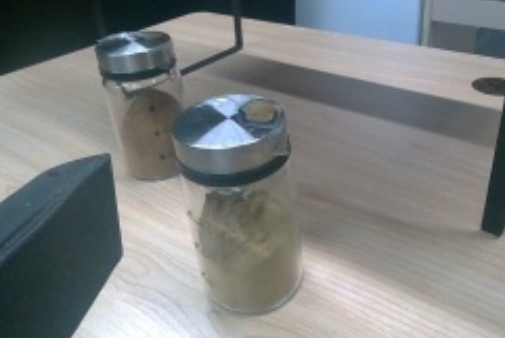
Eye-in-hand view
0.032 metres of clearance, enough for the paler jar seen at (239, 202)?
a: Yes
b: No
b
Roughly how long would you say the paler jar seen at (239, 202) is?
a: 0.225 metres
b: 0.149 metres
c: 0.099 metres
b
